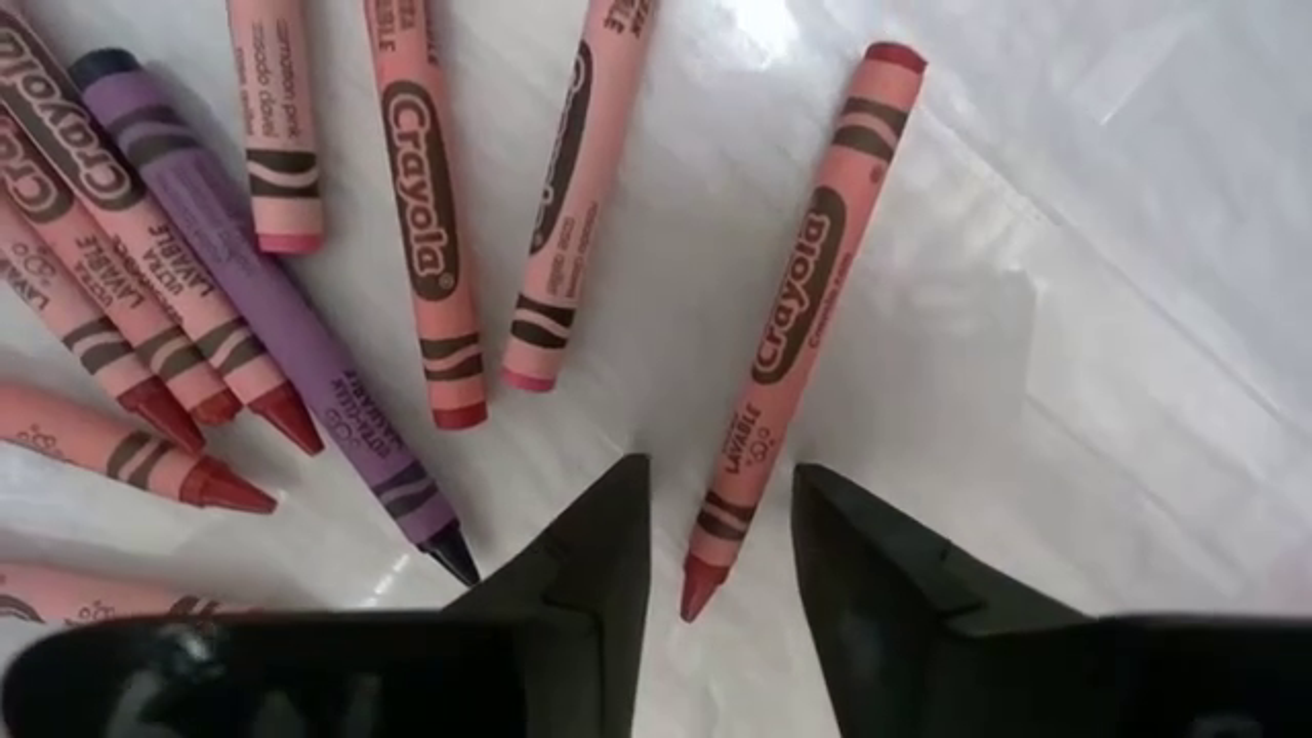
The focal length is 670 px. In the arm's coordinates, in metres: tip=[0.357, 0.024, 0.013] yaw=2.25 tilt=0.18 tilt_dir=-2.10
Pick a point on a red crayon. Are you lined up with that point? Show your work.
Red crayon: at (790, 337)
Spot straight below the gripper: (728, 485)
Offset right in the image ≈ 0.009 m
Offset up in the image ≈ 0.026 m
Image right, in the arm's axes = (cos(yaw), sin(yaw)) = (cos(2.25), sin(2.25)) = (-0.628, 0.778)
Image up, in the arm's axes = (-sin(yaw), cos(yaw)) = (-0.778, -0.628)
Move = offset right × image right + offset up × image up = 0.009 × (-0.628, 0.778) + 0.026 × (-0.778, -0.628) = (-0.026, -0.009) m
Target = tip + move = (0.357, 0.024) + (-0.026, -0.009) = (0.331, 0.015) m
Distance to move = √((-0.026)² + (-0.009)²) = 0.028 m
Lined up (within 0.02 m)? 0.028 ≥ 0.02, so no
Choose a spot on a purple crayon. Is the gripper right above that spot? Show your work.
Purple crayon: at (269, 308)
Spot straight below the gripper: (728, 485)
Offset right in the image ≈ -0.067 m
Offset up in the image ≈ 0.030 m
Image right, in the arm's axes = (cos(yaw), sin(yaw)) = (cos(2.25), sin(2.25)) = (-0.628, 0.778)
Image up, in the arm's axes = (-sin(yaw), cos(yaw)) = (-0.778, -0.628)
Move = offset right × image right + offset up × image up = -0.067 × (-0.628, 0.778) + 0.030 × (-0.778, -0.628) = (0.019, -0.071) m
Target = tip + move = (0.357, 0.024) + (0.019, -0.071) = (0.376, -0.047) m
Distance to move = √(0.019² + (-0.071)²) = 0.073 m
Lined up (within 0.02 m)? 0.073 ≥ 0.02, so no
